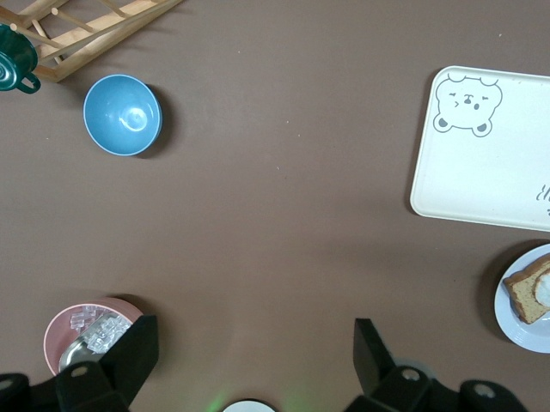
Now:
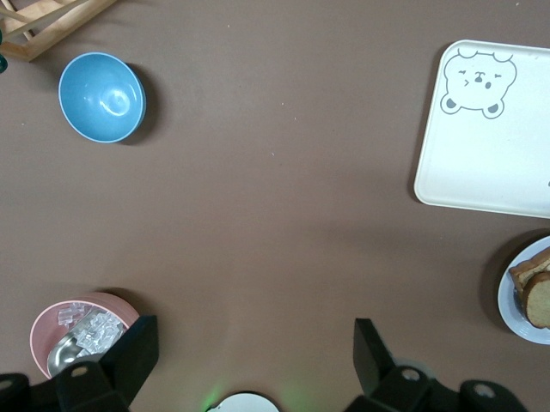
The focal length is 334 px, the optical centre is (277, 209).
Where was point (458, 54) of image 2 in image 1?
[448, 78]
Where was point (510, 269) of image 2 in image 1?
[504, 279]
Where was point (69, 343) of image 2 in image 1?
[79, 347]
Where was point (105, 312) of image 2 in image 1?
[116, 317]
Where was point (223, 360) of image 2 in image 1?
[227, 366]
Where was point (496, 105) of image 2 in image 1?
[484, 124]
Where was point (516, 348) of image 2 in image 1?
[512, 357]
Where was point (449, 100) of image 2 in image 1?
[441, 120]
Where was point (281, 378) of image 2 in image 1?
[283, 386]
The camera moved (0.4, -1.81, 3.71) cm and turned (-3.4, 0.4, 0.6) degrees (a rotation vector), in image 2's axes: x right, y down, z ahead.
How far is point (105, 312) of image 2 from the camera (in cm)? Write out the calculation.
In image 1: (116, 317)
Lens distortion: small
Corrected for the turn = (116, 317) rotated by (3.4, -0.4, -0.6) degrees = (117, 297)
Parallax in y = 297 - 312 = -15 px
Pixels from centre = 297 - 209 = 88 px
Depth = (focal length × move down - pixels from centre × move ahead) / parallax = (334 × (-1.81) - 88 × 3.71) / (-15) = (-604.54 - 326.48) / (-15) = -931.02 / (-15) = 62.1 cm
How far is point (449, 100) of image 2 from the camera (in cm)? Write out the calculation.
In image 1: (441, 120)
Lens distortion: small
Corrected for the turn = (441, 120) rotated by (3.4, -0.4, -0.6) degrees = (440, 97)
Parallax in x = 440 - 449 = -9 px, too small to triangulate
Depth by eye ≈ 54.5 cm
